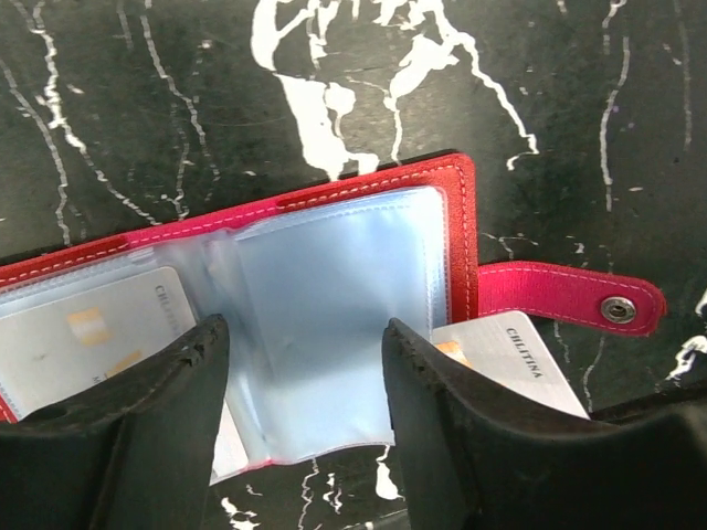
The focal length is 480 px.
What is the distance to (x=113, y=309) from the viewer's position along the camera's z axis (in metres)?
0.126

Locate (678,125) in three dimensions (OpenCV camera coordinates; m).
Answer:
(0.103, -0.044, 0.160)

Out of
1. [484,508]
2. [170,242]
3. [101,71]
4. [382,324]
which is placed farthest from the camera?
[382,324]

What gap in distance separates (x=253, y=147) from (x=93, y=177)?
42 millimetres

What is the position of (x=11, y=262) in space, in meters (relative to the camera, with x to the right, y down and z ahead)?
(-0.094, -0.001, 0.122)

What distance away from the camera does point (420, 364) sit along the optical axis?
10.4 centimetres

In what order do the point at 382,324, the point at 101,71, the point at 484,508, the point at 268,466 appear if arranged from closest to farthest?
the point at 484,508, the point at 101,71, the point at 382,324, the point at 268,466

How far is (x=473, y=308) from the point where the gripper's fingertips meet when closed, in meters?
0.059

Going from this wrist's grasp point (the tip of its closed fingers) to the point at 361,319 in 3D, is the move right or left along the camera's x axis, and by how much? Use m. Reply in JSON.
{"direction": "right", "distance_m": 0.018}

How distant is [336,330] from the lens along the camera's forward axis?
150mm

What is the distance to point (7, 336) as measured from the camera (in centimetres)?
12.1

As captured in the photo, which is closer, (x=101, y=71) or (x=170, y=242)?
(x=101, y=71)

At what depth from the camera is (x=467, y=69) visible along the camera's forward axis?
133 mm

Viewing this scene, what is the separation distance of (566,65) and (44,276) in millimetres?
157

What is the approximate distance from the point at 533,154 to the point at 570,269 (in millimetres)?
44

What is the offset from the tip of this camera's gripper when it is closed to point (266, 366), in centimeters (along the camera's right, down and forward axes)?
(-1.2, 1.3, 0.4)

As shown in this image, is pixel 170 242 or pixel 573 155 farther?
pixel 573 155

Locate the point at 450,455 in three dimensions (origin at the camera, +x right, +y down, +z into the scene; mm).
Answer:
(16, 32, 80)

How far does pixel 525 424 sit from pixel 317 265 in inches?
3.22

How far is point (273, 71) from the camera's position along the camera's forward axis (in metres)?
0.119

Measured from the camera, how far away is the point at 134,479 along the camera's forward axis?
2.71 inches

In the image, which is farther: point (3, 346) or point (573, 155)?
point (573, 155)

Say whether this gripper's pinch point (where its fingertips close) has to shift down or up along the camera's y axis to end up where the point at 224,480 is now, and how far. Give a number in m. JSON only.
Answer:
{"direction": "down", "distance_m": 0.066}

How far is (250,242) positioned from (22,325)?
0.066 m

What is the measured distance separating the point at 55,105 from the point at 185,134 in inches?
1.21

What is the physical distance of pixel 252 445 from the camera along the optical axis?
0.545 ft

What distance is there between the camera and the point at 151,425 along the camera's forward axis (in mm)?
77
